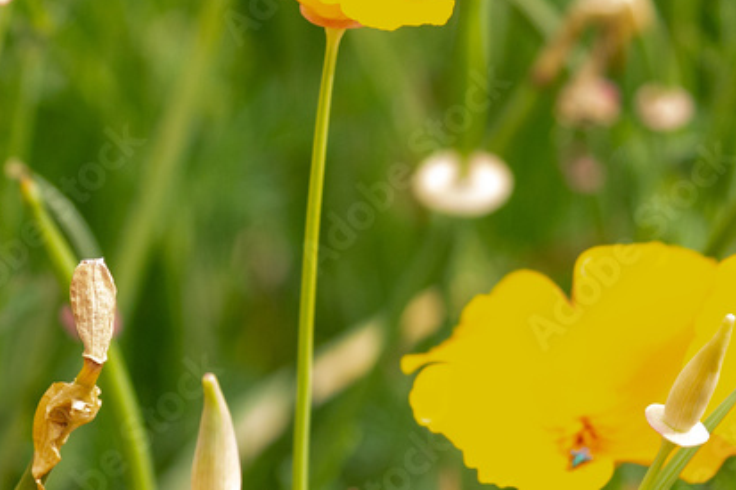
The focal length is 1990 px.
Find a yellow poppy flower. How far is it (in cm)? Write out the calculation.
Position in the image: (567, 367)
Edges: (446, 435), (713, 275)
Apparent size = √((713 − 446)² + (435 − 275)²) = 311 px
Physical size ≈ 5.4 cm
Distance = focal length × physical size ÷ apparent size = 1990 × 5.4 ÷ 311 = 34.6 cm
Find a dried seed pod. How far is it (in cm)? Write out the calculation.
Position in the image: (93, 307)
Edges: (91, 259), (98, 364)
Apparent size = √((98 − 91)² + (364 − 259)²) = 105 px
Physical size ≈ 1.6 cm
Distance = focal length × physical size ÷ apparent size = 1990 × 1.6 ÷ 105 = 30.3 cm
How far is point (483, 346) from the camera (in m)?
0.34
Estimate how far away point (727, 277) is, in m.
0.33
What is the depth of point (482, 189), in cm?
47.2
